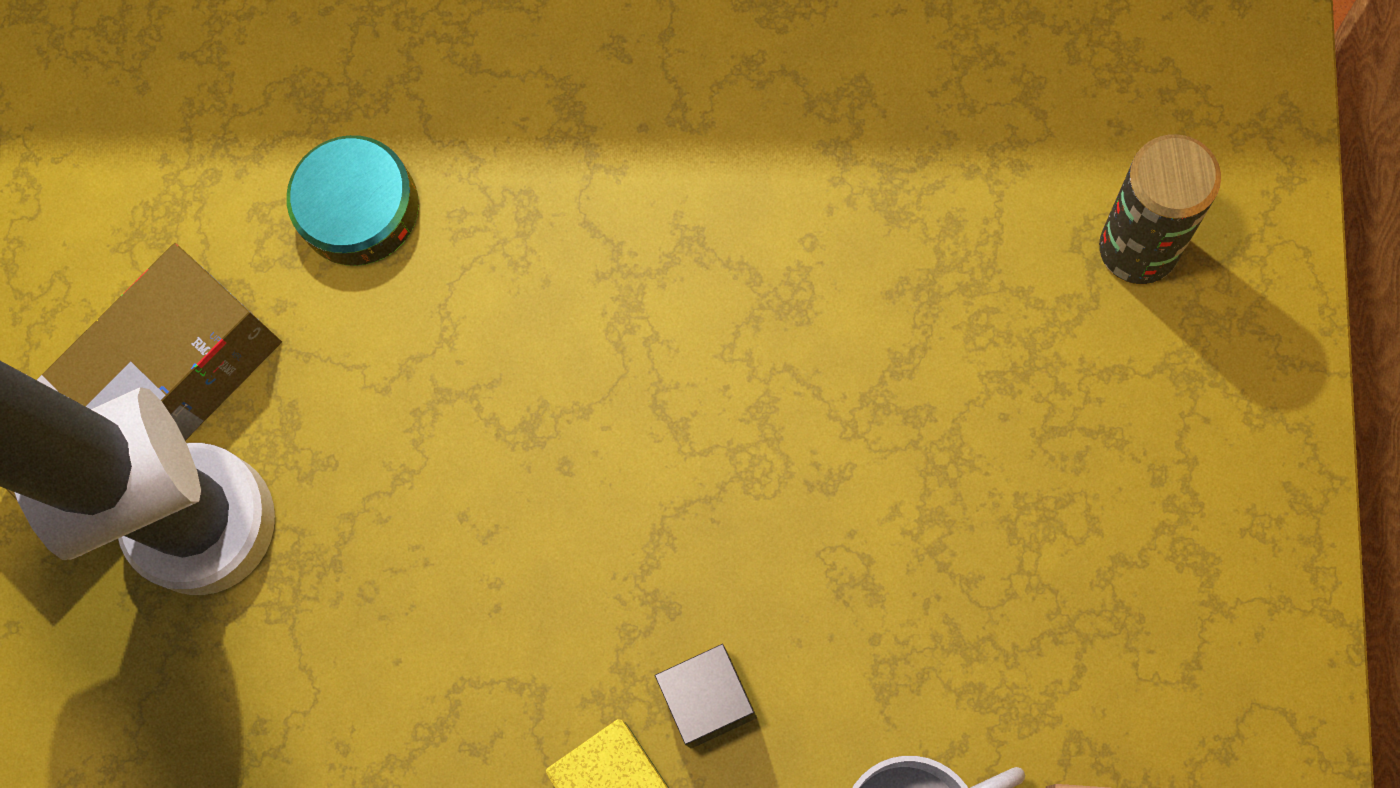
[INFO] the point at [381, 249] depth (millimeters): 1172
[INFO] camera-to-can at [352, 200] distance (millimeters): 1165
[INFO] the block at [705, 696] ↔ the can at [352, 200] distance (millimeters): 410
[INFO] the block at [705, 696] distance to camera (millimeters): 1053
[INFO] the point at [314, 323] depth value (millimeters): 1182
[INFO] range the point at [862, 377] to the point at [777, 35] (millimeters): 255
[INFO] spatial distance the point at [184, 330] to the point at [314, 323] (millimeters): 97
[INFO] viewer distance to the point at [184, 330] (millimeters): 1114
